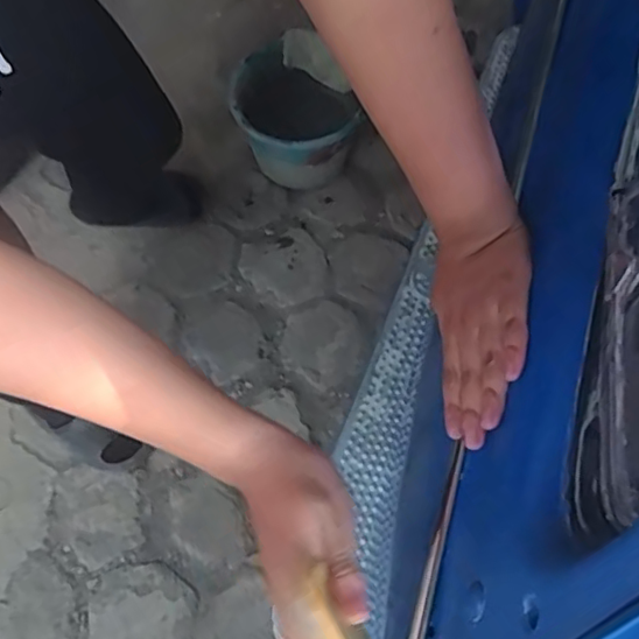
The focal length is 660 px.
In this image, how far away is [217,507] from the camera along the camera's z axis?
1.212 metres

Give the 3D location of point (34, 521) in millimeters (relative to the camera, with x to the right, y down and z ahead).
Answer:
(-515, 366, 1190)

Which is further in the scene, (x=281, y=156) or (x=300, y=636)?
(x=281, y=156)

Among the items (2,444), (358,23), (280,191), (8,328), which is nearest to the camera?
(358,23)

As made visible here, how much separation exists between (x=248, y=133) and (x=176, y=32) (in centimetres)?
53.0

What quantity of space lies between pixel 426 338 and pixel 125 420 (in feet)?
2.506

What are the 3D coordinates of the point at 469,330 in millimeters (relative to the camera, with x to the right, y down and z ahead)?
(114, 8, 502)

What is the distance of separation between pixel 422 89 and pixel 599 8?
12.08 inches

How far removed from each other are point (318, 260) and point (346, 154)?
0.844 feet

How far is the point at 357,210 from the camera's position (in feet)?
4.880

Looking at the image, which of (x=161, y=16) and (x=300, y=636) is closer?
(x=300, y=636)

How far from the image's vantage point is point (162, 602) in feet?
3.753

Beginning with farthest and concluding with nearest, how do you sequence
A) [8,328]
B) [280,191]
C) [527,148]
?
[280,191] > [527,148] > [8,328]

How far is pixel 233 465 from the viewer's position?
434 mm

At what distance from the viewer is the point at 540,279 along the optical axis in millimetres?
489

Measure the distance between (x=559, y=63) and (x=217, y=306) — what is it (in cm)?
90.1

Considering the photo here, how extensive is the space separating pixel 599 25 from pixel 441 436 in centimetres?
65.2

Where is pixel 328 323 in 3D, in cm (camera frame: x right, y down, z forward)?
(1.8, 0.8, 136.5)

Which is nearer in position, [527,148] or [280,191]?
[527,148]

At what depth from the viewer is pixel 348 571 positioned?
1.306ft

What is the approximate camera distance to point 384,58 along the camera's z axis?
0.382 m

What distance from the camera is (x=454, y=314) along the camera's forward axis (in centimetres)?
51.4

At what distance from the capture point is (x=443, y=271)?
52.9cm
